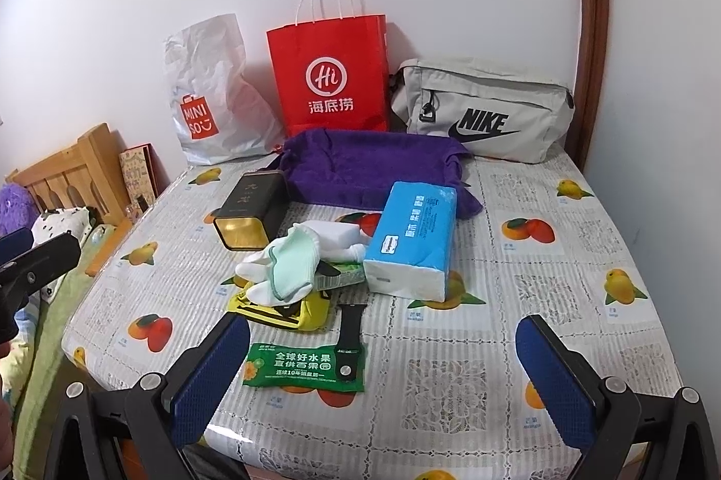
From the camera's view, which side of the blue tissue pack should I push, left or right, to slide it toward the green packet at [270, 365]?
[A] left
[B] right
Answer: B
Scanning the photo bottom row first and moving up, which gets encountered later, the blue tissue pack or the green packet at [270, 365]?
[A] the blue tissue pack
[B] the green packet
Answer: A
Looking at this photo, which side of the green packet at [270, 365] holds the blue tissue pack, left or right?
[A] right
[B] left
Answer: A
